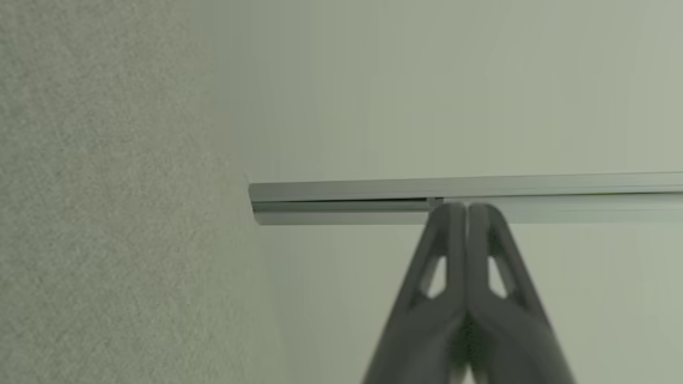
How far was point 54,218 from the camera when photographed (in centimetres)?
24.9

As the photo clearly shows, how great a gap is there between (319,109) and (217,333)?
40.6 centimetres

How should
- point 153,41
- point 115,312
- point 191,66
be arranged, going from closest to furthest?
point 115,312
point 153,41
point 191,66

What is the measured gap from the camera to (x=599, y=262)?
743 mm

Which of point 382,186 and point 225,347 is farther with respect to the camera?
point 382,186

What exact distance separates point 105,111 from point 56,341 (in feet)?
0.318

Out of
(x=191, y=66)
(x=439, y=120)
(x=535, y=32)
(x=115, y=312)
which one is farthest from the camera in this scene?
(x=439, y=120)

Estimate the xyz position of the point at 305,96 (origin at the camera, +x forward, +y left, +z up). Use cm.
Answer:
(73.2, 4.0, 11.6)

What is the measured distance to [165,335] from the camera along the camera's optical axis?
1.049 ft

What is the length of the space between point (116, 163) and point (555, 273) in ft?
2.048

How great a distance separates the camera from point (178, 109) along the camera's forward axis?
0.345 metres

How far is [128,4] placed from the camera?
30.3cm

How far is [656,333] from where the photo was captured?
769 mm

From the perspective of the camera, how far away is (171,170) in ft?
1.093

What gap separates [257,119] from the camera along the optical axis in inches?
29.82

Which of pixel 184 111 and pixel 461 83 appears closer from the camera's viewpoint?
pixel 184 111

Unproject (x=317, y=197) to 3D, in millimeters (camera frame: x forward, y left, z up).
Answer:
(792, 28, -7)

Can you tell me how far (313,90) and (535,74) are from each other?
0.264 meters

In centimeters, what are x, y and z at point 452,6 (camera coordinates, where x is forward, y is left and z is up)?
(64.7, -12.3, 21.0)

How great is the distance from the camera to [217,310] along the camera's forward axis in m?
0.380

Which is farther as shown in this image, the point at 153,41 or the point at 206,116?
the point at 206,116

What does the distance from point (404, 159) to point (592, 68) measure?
0.255 m

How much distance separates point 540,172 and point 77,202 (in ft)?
1.863
